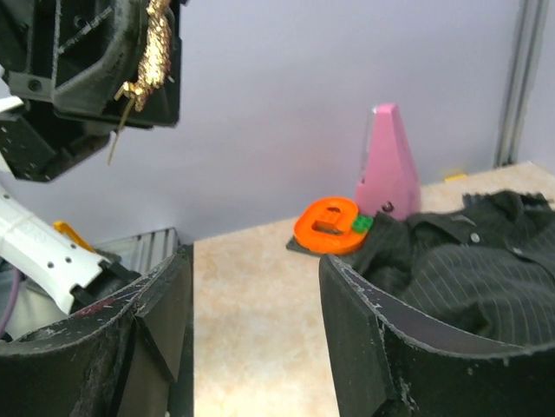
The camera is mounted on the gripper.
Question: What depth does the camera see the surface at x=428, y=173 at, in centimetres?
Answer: 82.9 cm

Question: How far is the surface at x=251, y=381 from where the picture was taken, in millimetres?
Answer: 466 mm

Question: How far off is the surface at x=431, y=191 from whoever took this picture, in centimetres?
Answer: 74.8 cm

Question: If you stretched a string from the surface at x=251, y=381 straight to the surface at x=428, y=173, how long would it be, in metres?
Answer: 0.590 m

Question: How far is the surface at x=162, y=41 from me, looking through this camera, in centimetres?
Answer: 10.6 cm

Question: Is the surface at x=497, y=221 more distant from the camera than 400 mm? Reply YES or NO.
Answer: YES

